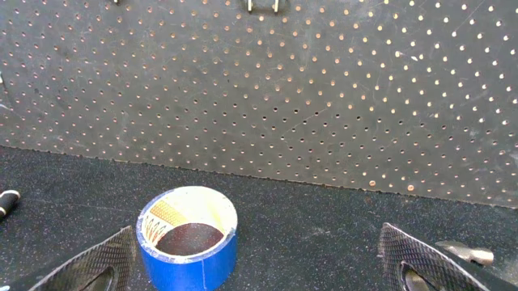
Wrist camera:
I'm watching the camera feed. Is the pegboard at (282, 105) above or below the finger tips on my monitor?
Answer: above
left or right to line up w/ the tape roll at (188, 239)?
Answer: left
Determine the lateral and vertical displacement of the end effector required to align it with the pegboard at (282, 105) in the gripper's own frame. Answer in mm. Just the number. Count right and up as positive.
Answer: [27, -36]
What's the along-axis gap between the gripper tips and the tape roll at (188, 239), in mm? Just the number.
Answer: 126
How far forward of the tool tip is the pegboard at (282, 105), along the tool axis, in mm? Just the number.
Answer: 244
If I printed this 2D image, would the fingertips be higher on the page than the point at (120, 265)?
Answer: yes
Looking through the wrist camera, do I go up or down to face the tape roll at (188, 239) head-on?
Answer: down
